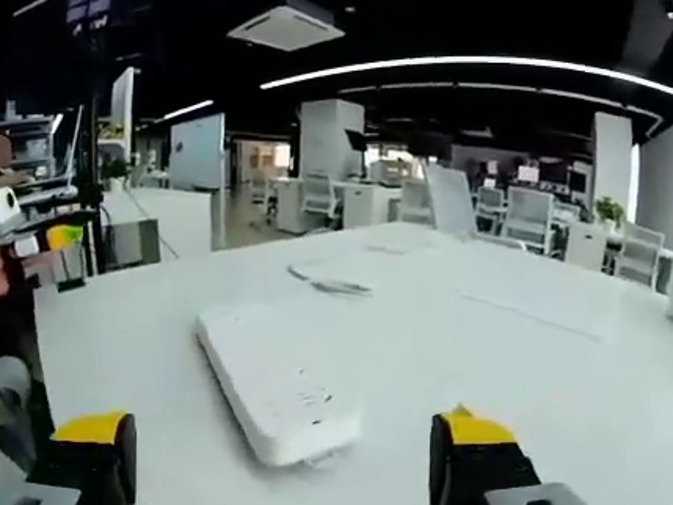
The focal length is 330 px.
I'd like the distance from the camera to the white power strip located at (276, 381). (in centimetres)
21.7 centimetres.
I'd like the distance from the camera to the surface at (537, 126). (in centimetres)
481.7 centimetres.
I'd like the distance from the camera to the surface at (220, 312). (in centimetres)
31.8 centimetres.
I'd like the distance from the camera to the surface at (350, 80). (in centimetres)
535.0 centimetres.
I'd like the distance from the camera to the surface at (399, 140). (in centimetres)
623.7 centimetres.
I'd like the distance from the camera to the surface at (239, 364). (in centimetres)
23.3 centimetres.
